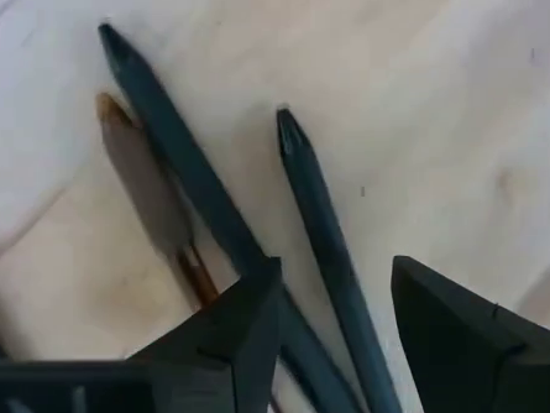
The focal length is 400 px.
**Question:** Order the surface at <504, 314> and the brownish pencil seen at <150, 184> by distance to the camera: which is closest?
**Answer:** Going with the surface at <504, 314>.

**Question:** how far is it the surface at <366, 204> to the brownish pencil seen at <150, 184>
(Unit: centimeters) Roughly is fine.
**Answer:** I'd say 6 cm.

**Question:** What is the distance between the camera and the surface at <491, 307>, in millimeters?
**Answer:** I'd say 73 mm.

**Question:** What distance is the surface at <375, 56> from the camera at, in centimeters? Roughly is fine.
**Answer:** Roughly 12 cm.

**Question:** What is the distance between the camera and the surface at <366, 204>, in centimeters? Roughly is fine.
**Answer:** Close to 12 cm.

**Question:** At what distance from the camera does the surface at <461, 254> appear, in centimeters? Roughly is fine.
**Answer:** It's roughly 12 cm from the lens.

